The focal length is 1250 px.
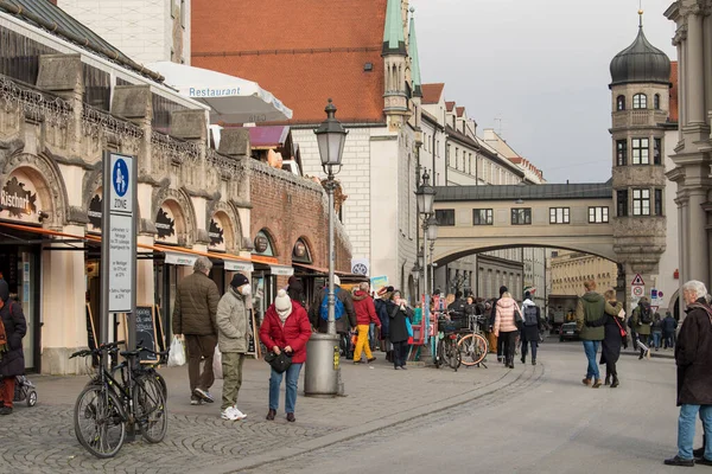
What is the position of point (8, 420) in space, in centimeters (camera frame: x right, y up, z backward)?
(-402, -212, -1445)

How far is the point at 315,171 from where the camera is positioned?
69875 mm

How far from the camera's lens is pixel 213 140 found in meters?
34.0

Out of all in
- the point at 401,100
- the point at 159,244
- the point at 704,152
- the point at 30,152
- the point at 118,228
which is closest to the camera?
the point at 118,228

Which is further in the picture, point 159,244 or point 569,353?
point 569,353

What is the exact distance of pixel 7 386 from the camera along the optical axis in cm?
1486

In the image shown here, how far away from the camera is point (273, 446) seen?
13.1 m

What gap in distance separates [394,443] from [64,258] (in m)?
10.6

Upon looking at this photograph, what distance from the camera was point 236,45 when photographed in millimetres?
73500

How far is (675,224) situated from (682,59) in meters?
27.1

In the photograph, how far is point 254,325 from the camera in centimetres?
3025

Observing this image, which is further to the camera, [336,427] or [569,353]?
[569,353]

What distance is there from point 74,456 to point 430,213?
27.6m

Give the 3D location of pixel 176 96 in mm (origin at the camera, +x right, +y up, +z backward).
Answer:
(-4545, 3555, -31578)

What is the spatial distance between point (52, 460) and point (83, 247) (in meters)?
11.5

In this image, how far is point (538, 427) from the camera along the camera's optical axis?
15.5 metres

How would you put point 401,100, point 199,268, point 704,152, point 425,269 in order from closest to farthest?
point 199,268 < point 425,269 < point 704,152 < point 401,100

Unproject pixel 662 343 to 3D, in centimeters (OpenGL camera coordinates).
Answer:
(1344, -466, -5475)

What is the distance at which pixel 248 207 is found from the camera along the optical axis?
33000mm

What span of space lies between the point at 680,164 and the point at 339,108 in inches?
944

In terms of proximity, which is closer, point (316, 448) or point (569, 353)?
point (316, 448)

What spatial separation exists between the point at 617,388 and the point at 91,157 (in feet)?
34.9

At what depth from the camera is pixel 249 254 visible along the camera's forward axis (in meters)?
33.0
